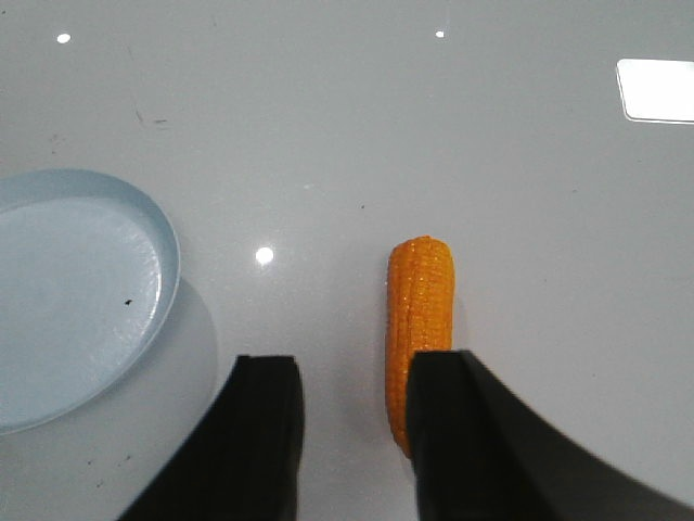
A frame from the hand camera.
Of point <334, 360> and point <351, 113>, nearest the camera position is point <334, 360>.
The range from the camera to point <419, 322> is 31.6 centimetres.
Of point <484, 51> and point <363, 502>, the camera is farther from point <484, 51>.
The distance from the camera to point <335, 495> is 30.8 centimetres.
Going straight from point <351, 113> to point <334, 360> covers 22.4 centimetres.
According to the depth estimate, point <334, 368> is 34.7 centimetres from the camera.
